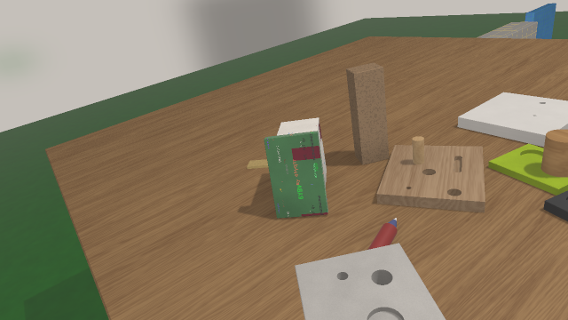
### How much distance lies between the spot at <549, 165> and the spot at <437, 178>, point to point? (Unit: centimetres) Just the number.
12.4

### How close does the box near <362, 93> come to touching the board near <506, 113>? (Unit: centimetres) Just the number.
14.2

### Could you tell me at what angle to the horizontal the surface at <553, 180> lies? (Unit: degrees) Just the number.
2

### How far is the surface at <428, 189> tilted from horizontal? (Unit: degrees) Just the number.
0

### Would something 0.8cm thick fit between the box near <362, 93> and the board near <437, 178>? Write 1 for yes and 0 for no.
0

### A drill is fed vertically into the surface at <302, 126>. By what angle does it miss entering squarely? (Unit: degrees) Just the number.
0

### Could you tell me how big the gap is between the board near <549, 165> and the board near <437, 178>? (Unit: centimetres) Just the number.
0.7

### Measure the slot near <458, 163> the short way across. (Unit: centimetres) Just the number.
0.9

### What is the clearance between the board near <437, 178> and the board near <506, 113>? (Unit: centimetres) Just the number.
6.7

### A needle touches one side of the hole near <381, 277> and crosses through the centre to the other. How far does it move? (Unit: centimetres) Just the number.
1.4

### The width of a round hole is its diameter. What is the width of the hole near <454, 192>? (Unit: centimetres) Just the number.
1.6

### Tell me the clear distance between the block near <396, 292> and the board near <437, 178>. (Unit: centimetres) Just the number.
16.1

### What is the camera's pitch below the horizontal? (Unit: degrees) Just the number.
26

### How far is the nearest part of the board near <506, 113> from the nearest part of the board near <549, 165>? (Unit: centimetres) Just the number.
1.8

